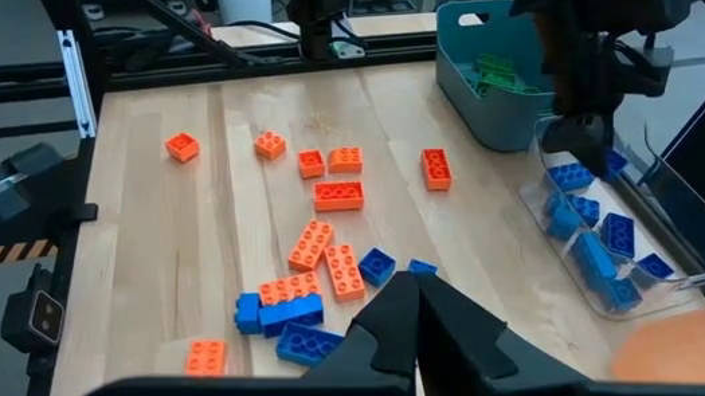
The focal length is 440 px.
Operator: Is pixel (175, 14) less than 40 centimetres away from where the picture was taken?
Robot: No.
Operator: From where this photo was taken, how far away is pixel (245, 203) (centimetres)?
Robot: 58.2
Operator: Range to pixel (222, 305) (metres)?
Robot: 0.483
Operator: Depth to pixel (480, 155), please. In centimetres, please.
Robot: 65.9
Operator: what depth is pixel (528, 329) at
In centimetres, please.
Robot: 46.9
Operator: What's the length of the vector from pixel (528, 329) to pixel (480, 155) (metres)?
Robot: 0.284
